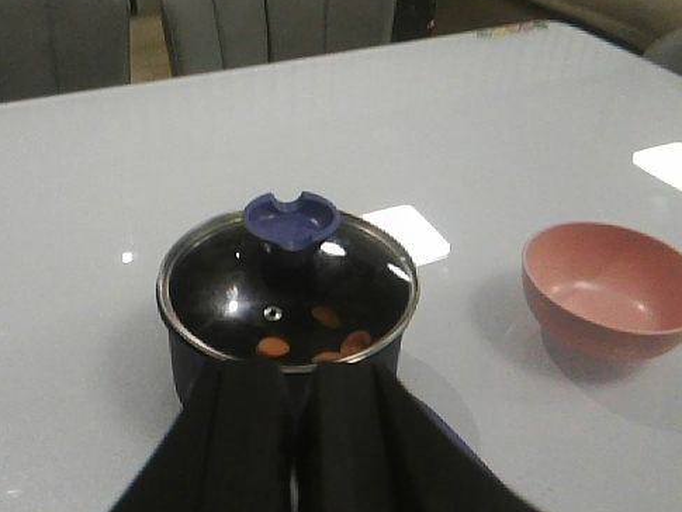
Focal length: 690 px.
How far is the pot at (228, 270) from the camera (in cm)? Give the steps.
Actual size ≈ 16.8 cm
Opposite edges: (164, 322), (415, 269)
Apparent size = sqrt((415 - 164)^2 + (322 - 269)^2) = 257 px
Distance = focal length * actual size / apparent size = 690 * 16.8 / 257 = 45.1 cm
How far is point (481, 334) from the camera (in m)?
0.541
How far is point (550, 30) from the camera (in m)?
1.120
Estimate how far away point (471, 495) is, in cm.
7.7
